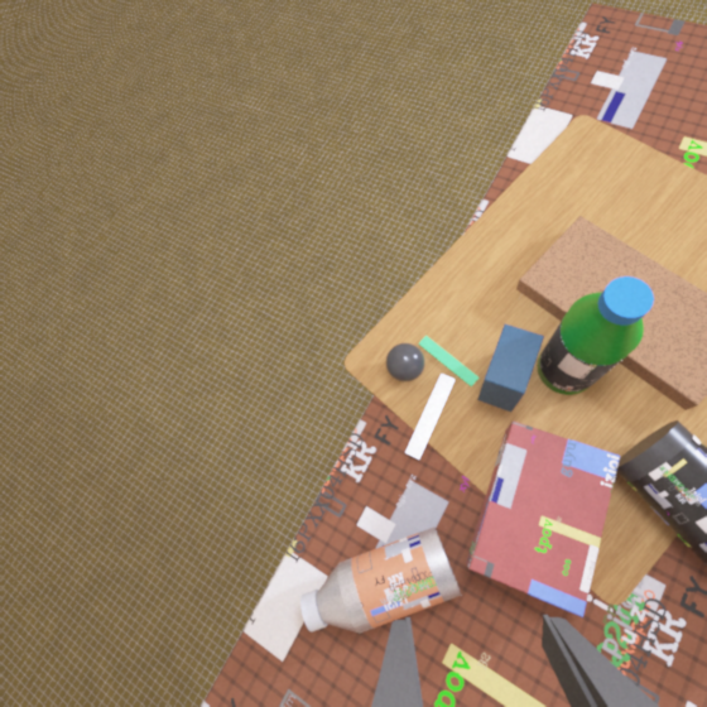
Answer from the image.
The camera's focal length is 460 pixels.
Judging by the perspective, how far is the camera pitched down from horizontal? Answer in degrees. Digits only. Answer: 69
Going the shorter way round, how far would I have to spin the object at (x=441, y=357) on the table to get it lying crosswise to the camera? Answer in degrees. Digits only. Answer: 44
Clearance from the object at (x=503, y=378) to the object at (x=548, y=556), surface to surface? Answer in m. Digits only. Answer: 0.02
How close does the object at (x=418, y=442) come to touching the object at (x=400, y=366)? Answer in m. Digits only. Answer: 0.02
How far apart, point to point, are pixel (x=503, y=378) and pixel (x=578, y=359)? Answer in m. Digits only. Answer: 0.06
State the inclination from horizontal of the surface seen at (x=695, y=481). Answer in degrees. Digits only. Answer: 10
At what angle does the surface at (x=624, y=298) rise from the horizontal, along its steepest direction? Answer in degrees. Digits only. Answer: 0
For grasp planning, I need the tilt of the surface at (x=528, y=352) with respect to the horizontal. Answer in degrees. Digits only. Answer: 0
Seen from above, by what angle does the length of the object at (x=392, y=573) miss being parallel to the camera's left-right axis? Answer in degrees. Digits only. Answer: 20
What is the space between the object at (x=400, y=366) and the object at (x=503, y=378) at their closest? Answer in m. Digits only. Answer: 0.06
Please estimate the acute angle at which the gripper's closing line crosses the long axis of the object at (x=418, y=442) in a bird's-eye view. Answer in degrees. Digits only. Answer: 62
